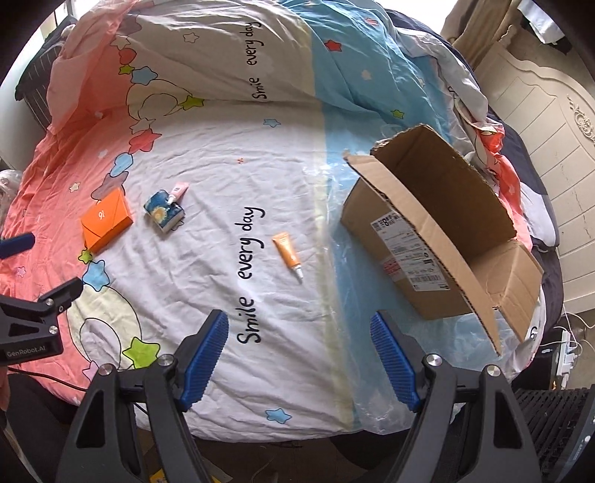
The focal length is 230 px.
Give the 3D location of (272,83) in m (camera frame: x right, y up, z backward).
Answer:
(-0.053, 0.358, -0.380)

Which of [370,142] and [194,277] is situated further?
[370,142]

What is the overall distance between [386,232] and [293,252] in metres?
0.136

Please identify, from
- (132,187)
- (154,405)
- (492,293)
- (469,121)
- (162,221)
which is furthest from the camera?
(469,121)

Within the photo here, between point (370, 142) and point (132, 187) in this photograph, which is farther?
point (370, 142)

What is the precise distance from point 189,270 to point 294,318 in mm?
167

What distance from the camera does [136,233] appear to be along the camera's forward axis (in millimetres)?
306

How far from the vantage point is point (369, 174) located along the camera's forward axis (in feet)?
0.574

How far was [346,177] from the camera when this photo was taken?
0.385 m

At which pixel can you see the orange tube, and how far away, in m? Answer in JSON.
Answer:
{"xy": [287, 252], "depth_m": 0.333}

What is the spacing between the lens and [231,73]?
0.345 meters

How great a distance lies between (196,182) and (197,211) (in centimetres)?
5.9

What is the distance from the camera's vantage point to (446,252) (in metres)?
0.168

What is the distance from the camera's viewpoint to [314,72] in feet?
1.181

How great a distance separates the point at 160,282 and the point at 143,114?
43.5 cm

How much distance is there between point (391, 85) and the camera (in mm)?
372

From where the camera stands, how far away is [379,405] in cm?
23.0

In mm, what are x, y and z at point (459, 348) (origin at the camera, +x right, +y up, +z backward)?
(293, -172, -314)
